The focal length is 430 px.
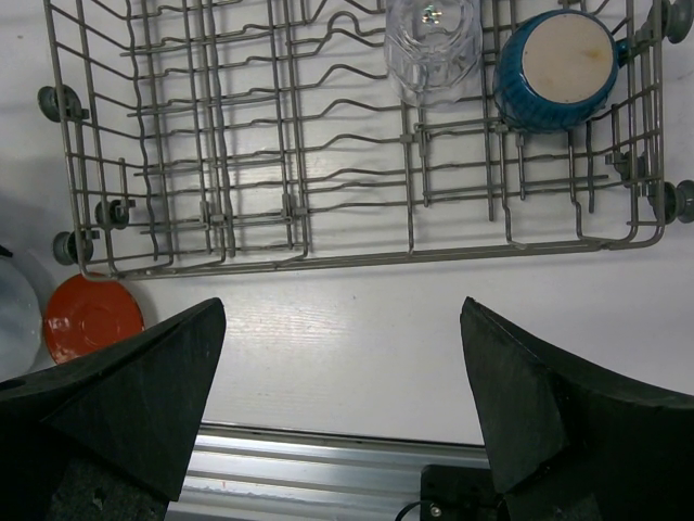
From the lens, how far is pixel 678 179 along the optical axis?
1.151ft

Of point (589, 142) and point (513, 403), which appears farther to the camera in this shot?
point (589, 142)

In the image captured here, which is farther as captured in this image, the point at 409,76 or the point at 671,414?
the point at 409,76

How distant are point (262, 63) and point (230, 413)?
35.0 centimetres

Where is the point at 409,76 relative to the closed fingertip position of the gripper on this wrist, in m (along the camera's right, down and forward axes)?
(0.047, -0.157, 0.176)

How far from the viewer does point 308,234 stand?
411 mm

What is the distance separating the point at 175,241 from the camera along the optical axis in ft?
1.415

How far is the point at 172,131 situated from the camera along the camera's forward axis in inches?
16.39

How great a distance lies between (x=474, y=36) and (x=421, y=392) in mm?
304

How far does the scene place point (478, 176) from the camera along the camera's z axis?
38.0 cm

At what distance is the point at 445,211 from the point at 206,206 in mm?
228

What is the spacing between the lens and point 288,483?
17.09 inches

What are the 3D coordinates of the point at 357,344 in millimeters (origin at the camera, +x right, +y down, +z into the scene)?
(2, 83, 413)

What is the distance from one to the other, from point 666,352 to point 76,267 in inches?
23.01

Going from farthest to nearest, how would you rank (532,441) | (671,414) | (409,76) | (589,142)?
1. (589,142)
2. (409,76)
3. (532,441)
4. (671,414)

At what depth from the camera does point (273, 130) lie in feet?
1.334

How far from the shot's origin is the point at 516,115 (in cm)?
32.4

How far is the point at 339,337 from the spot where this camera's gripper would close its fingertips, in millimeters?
273

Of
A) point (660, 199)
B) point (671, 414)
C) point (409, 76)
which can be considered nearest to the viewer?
point (671, 414)

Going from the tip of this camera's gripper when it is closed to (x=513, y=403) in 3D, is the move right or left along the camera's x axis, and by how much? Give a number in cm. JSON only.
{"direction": "right", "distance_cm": 4.2}

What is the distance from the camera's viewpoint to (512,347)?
0.100 m

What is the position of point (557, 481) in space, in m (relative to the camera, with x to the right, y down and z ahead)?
(0.037, 0.041, 0.077)

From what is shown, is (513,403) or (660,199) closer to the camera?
(513,403)

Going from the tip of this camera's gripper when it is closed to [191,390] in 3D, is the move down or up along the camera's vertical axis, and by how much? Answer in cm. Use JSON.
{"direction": "down", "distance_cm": 1.9}

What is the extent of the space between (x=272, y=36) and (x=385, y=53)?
0.423 ft

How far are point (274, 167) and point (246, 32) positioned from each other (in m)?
0.130

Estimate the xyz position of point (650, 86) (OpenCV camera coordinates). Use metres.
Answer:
(0.195, -0.114, 0.279)
